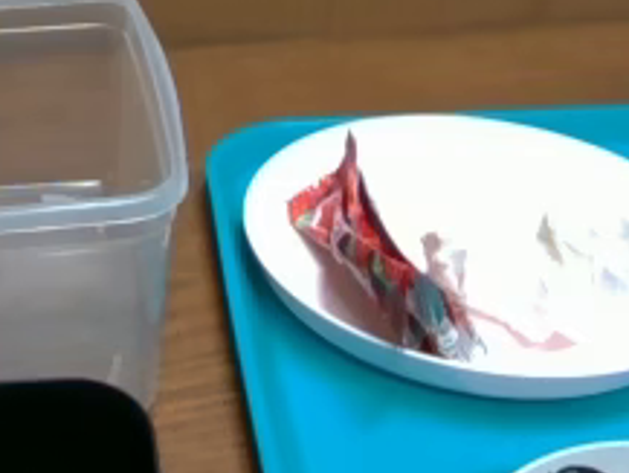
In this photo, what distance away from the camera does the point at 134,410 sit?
27.6 centimetres

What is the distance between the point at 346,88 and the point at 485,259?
17.9 centimetres

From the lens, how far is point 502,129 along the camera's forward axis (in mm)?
477

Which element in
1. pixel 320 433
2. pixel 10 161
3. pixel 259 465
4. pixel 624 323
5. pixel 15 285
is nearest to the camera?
pixel 15 285

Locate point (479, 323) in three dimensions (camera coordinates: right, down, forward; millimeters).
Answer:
(59, 32, 384)

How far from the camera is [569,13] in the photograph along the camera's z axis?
66.7 cm

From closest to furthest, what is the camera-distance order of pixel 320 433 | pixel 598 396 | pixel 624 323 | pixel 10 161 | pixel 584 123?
1. pixel 320 433
2. pixel 598 396
3. pixel 624 323
4. pixel 10 161
5. pixel 584 123

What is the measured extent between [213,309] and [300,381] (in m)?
0.053

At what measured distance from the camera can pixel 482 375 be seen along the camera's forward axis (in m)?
0.341

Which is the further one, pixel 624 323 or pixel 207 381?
pixel 624 323

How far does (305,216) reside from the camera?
407 millimetres

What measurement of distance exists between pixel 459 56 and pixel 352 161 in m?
0.212

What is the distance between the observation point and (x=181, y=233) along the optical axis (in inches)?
16.69

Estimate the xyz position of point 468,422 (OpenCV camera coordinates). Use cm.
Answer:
(4.9, 6.2, 34.6)

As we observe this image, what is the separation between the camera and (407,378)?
35.9cm

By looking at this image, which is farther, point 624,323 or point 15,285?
point 624,323

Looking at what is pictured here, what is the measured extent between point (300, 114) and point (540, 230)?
0.152 metres

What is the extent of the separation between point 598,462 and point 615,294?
0.447ft

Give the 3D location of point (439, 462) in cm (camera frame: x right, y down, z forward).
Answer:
(3.8, 7.3, 32.9)

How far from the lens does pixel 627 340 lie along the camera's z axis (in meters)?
0.380

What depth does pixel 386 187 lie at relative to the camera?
45.5 cm

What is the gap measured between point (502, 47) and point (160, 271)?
15.48 inches

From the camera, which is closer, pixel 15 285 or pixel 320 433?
pixel 15 285
